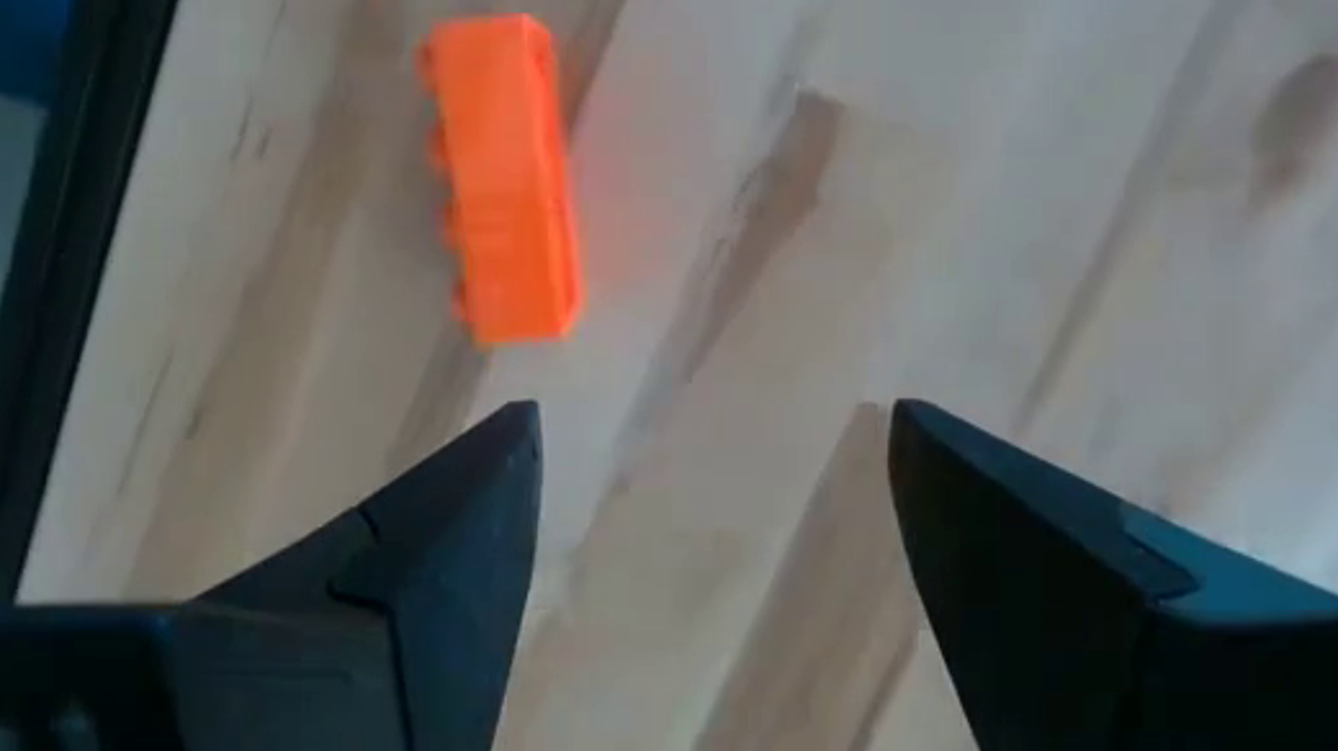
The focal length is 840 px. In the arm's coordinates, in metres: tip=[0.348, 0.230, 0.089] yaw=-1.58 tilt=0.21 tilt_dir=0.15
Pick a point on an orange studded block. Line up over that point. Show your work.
Orange studded block: pixel (485, 55)
Where the gripper would land: (702, 309)
Gap right in the image ~ -0.044 m
Gap up in the image ~ 0.056 m
Image right, in the arm's axes = (cos(yaw), sin(yaw)) = (cos(-1.58), sin(-1.58)) = (-0.009, -1.000)
Image up, in the arm's axes = (-sin(yaw), cos(yaw)) = (1.000, -0.009)
Move = gap right * image right + gap up * image up = -0.044 * (-0.009, -1.000) + 0.056 * (1.000, -0.009) = (0.056, 0.043) m
New position = tip + move = (0.348, 0.230) + (0.056, 0.043) = (0.404, 0.273) m
Distance to move = sqrt(0.056**2 + 0.043**2) = 0.071 m
Lined up to begin with (within 0.02 m)? 0.071 >= 0.02, so no
